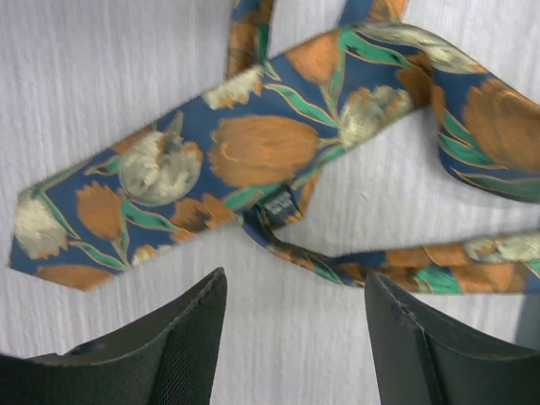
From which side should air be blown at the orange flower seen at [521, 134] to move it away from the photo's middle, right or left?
left
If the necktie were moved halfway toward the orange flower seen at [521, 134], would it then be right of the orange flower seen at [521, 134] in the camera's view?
no
